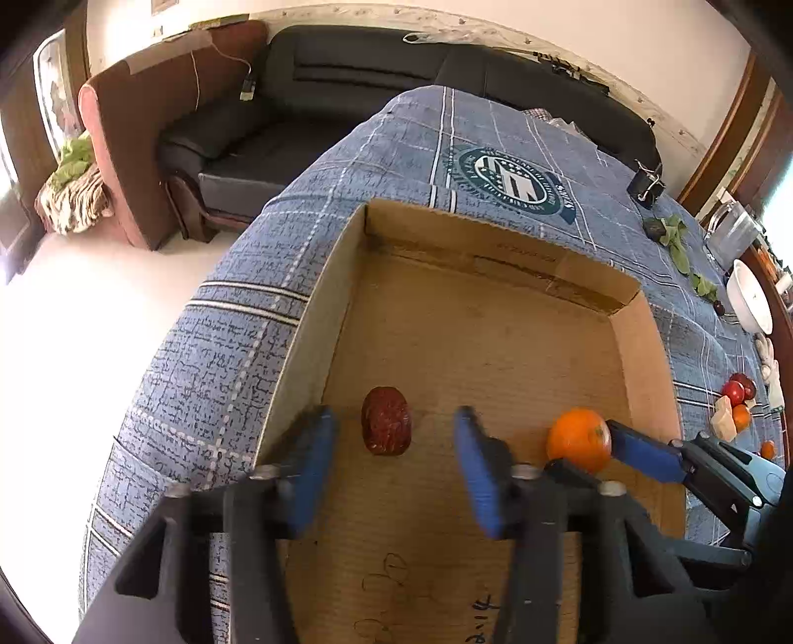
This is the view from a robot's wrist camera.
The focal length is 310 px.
Taking depth into account, the box at <496, 337> and the date at <387, 427> are 8.5 cm apart.
To grasp the date at <387, 427>, the gripper must open about 2.0 cm.
Looking at the date at <387, 427> and the box at <496, 337>, what sits nearer the lens is the date.
